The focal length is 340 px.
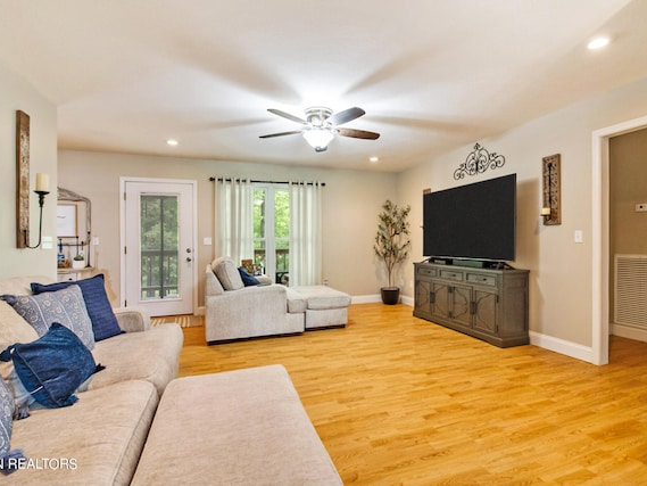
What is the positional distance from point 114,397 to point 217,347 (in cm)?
235

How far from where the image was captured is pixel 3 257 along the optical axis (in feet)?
8.37

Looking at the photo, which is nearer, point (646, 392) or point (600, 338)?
point (646, 392)

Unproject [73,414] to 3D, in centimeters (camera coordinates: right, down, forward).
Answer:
(-98, 68, 137)

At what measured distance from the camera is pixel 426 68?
2529 mm

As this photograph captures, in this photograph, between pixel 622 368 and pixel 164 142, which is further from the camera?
pixel 164 142

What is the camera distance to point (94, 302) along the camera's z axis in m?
2.49

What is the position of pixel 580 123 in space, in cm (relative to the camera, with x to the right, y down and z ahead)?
(253, -117, 318)

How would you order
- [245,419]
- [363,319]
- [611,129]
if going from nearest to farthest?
[245,419] → [611,129] → [363,319]

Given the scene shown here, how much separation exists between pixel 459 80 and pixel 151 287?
16.5 ft

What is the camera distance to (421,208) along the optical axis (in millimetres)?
5737

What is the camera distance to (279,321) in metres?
4.14

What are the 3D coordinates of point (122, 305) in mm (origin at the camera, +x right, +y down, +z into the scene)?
(-2985, 933, 5154)

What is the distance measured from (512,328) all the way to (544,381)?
99cm

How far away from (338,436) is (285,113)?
265cm

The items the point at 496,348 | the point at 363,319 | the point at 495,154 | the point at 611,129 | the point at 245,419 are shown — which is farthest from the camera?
the point at 363,319

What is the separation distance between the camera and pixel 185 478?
1024mm

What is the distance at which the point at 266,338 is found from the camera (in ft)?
13.5

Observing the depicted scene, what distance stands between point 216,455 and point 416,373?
2185 mm

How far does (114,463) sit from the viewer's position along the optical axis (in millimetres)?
1105

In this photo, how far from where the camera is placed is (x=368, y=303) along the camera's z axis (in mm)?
6227

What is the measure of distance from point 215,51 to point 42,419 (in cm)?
226

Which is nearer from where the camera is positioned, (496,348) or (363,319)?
(496,348)
